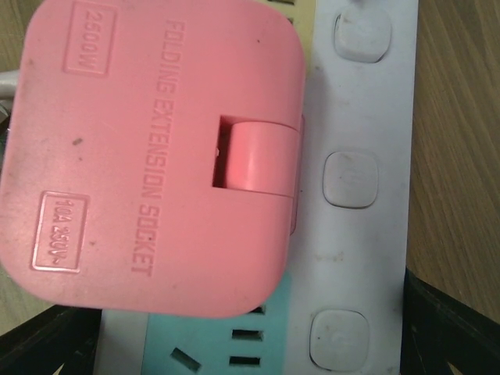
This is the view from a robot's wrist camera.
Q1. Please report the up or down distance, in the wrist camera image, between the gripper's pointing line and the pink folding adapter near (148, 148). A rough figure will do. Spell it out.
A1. Five centimetres up.

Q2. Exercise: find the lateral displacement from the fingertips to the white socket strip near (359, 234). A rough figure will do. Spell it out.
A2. Three centimetres to the right.

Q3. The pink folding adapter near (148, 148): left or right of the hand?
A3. Left.

